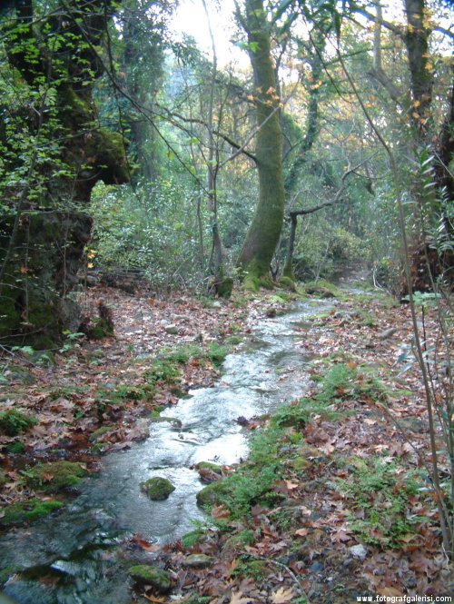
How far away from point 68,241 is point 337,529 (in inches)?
233

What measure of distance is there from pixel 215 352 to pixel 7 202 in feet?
12.9

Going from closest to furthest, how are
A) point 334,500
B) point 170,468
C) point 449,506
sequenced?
1. point 449,506
2. point 334,500
3. point 170,468

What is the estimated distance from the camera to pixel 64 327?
748 cm

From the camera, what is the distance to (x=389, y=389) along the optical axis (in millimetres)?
5715

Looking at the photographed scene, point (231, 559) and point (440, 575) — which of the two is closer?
point (440, 575)

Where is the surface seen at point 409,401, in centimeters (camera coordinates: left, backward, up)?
(-197, -537, -107)

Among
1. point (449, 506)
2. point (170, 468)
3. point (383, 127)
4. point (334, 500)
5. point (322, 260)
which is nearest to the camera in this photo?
point (449, 506)

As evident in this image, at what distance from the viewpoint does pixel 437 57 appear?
11.8 metres

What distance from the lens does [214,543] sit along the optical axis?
354cm

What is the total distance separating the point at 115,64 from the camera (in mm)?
6887

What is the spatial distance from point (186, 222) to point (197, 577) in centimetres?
1097

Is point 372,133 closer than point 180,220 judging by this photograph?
No

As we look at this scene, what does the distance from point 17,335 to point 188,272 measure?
274 inches

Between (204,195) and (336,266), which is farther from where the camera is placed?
(336,266)

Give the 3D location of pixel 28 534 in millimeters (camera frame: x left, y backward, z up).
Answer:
(1451, -3631, -1700)

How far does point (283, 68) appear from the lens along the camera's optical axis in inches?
796

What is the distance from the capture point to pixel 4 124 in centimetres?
672

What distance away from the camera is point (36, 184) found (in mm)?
6281

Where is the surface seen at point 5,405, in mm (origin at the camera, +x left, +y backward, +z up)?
(2270, -5098, -1063)

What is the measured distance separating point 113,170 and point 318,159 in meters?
14.4

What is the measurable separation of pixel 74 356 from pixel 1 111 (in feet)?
11.5

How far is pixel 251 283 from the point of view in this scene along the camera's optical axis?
14.7m
